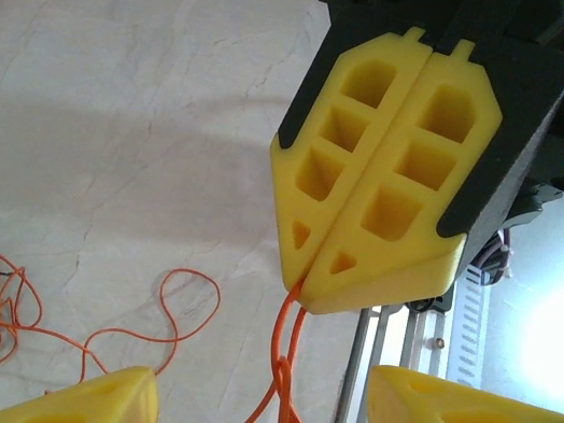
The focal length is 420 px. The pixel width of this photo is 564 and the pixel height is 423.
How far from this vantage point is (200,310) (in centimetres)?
33.0

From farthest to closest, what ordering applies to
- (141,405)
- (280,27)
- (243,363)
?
(280,27) > (243,363) > (141,405)

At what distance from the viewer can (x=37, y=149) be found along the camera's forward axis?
33.2 centimetres

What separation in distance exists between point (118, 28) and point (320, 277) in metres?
0.410

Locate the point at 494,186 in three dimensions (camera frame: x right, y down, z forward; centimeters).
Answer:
(4.0, -0.5, 8.3)

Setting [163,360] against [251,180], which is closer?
[163,360]

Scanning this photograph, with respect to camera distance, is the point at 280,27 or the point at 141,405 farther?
the point at 280,27

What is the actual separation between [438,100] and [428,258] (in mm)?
34

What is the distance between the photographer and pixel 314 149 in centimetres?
10.0

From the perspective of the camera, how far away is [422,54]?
92mm

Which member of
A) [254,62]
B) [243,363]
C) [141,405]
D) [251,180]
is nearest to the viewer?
[141,405]

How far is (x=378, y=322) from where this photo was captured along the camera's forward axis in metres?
0.390

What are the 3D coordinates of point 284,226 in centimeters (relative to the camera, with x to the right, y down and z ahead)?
(0.1, 0.4, 10.1)

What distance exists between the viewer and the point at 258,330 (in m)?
0.342

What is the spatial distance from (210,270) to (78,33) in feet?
0.848

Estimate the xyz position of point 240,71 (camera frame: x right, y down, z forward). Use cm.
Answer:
(-4.4, -14.8, 45.2)

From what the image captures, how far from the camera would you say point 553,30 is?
0.083 metres

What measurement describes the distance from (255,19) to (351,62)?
43.9 cm

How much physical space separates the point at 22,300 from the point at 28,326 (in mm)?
21

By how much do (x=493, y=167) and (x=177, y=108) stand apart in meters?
0.359

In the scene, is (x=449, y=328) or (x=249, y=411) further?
(x=449, y=328)

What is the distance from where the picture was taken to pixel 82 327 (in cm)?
29.1

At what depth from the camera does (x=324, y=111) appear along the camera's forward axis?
100 millimetres
